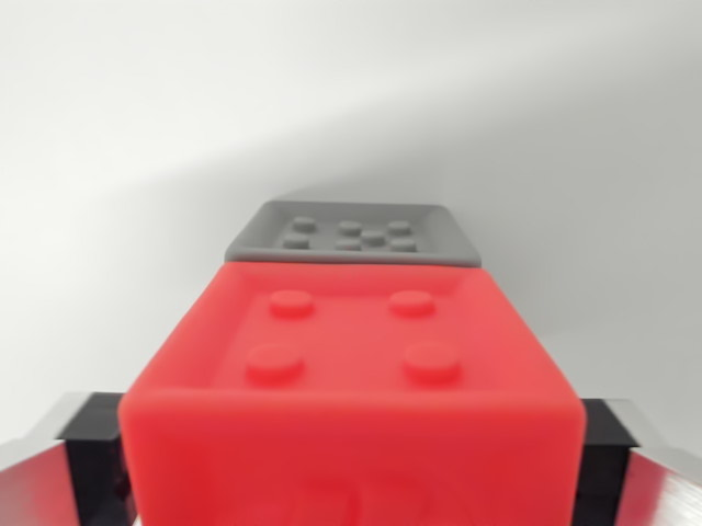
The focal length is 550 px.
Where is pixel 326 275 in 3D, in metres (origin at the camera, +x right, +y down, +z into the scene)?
(-0.006, 0.002, 0.104)

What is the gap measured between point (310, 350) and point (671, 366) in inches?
5.95

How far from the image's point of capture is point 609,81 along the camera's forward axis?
0.156 meters

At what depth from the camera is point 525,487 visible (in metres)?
0.070

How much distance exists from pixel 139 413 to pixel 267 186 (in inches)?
4.20

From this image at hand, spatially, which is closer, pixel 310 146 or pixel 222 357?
pixel 222 357

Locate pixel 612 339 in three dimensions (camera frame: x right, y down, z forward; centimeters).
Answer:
(8.1, 2.4, 17.9)

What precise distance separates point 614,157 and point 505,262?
43 millimetres

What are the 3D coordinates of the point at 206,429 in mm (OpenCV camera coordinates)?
(-18, 20, 66)

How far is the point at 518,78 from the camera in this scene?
0.156 meters

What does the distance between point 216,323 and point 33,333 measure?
124 mm

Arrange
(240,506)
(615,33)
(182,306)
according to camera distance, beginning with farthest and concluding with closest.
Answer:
(182,306), (615,33), (240,506)

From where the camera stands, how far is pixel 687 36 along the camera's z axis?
0.153 m

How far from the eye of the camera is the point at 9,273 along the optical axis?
17.2cm

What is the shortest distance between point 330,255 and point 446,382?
0.170 ft

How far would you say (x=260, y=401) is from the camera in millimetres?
67

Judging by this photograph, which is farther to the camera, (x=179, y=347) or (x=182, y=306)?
(x=182, y=306)

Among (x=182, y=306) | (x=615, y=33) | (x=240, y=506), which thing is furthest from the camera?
(x=182, y=306)

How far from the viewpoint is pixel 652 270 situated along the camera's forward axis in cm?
17.3

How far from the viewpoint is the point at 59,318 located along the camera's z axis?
0.176 metres

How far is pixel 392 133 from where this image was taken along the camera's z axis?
160 millimetres

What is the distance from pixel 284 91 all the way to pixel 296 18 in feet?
0.063
